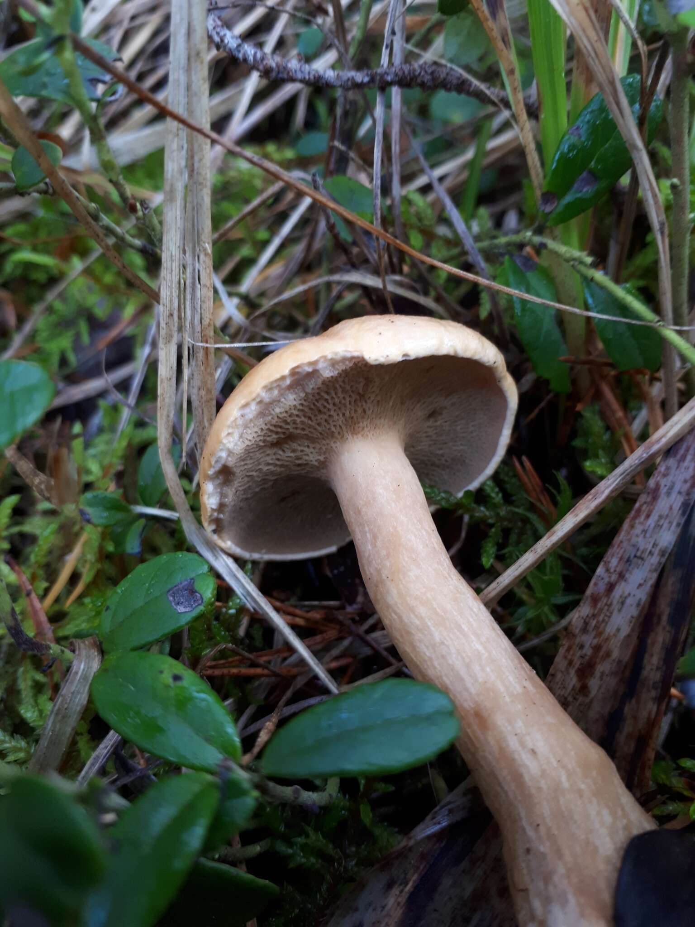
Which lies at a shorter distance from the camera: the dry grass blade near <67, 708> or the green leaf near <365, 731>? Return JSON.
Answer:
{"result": "green leaf"}
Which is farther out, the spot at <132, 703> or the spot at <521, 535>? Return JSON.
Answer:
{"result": "spot at <521, 535>"}
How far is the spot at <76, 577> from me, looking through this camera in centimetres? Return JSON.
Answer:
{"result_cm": 15.6}
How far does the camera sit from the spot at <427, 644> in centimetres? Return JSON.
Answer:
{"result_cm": 11.3}
